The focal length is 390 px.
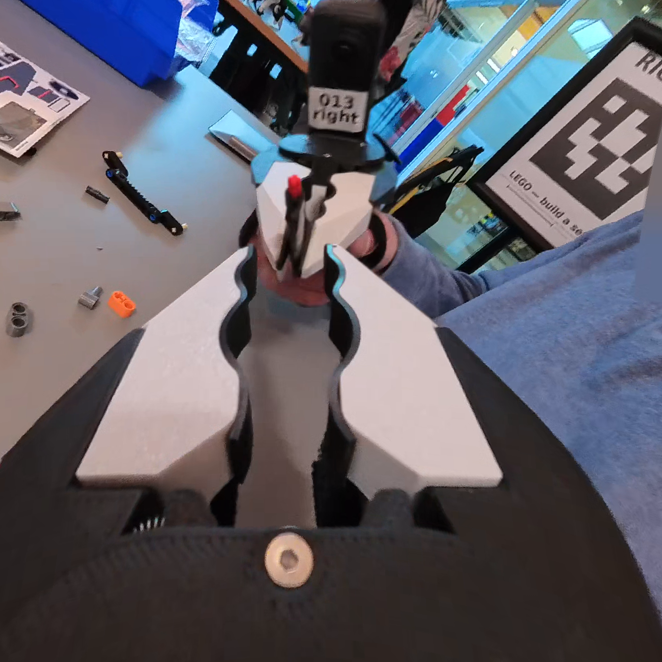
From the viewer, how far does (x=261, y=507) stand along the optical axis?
215mm

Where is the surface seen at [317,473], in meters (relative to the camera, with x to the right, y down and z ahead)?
(-0.011, 0.085, 0.253)

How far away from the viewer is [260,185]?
8.06 inches

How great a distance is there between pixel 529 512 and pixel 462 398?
0.022 m

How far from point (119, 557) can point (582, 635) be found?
0.179 ft

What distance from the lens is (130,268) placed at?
0.791 ft

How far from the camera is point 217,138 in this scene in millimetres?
457

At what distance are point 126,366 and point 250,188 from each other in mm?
403

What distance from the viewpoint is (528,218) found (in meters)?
0.680

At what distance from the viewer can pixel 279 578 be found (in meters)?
0.055

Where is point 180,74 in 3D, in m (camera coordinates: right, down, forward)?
(-0.220, -0.375, 0.506)

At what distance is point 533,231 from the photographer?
0.678 meters

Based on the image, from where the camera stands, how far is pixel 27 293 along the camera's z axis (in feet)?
0.603

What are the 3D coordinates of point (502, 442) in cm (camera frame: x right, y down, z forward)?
(2.9, 1.8, 7.4)

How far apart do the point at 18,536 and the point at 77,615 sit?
0.059ft

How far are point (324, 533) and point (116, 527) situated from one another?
3.0cm

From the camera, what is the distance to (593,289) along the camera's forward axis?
0.299 m

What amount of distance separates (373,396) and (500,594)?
35 millimetres
